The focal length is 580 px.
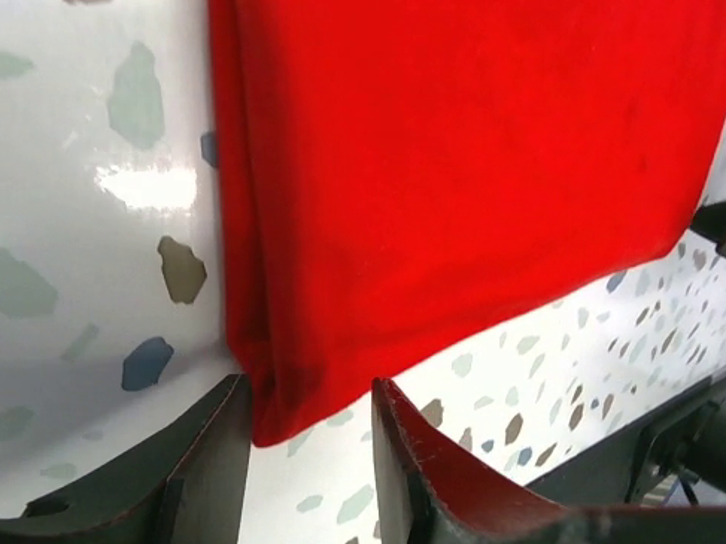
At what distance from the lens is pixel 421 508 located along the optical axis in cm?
7.0

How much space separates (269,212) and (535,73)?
0.349 ft

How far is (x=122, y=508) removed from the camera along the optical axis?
0.067 meters

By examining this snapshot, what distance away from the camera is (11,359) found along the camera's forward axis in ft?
0.404

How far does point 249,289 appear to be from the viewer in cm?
15.5

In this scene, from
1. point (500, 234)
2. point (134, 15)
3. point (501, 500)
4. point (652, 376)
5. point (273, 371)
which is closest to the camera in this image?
point (501, 500)

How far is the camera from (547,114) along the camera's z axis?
0.668 ft

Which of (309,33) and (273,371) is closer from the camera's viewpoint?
(309,33)

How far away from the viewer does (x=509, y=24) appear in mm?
178

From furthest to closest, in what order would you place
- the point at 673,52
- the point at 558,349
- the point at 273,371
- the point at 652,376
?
the point at 652,376
the point at 558,349
the point at 673,52
the point at 273,371

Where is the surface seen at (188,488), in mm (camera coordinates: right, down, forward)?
(-25, 31, 80)

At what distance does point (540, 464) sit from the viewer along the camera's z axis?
0.338m

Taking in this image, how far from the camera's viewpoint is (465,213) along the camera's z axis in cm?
19.1

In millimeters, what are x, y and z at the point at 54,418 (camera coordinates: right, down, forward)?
(-74, 35, 134)

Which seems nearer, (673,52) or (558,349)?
(673,52)

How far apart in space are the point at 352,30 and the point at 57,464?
12.8 centimetres

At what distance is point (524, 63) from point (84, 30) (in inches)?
5.18

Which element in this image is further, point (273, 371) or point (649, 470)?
point (649, 470)

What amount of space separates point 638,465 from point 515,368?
0.789ft

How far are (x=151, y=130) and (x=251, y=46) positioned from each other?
28 millimetres

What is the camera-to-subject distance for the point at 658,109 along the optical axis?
0.248m

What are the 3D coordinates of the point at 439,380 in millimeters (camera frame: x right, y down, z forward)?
(31, 44, 237)

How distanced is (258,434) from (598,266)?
17.3 centimetres
